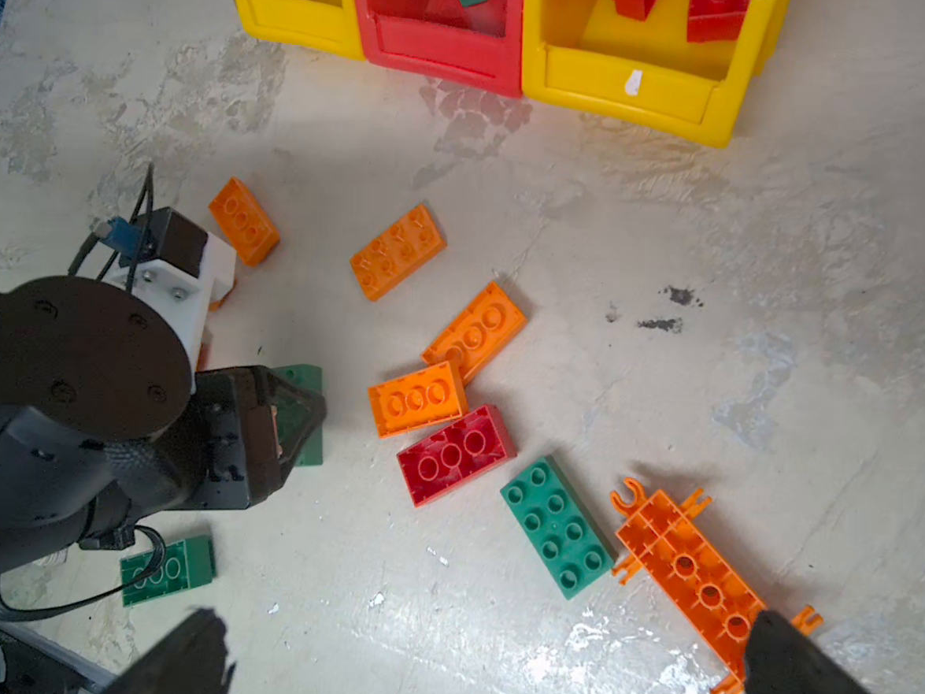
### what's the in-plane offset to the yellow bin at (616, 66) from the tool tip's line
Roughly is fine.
Move 3 in to the right and 3 in up.

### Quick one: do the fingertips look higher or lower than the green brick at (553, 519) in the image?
In the image, the fingertips appear lower than the green brick at (553, 519).

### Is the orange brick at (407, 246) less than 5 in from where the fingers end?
nope

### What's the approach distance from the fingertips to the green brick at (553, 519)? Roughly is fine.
That'd be 6 in.

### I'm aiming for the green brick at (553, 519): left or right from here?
I'd say right.

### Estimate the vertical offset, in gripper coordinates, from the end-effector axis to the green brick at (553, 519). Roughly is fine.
For the arm to point straight at the green brick at (553, 519), its up/down shift in the gripper frame is 5 in down.

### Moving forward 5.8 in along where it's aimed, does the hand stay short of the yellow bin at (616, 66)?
yep

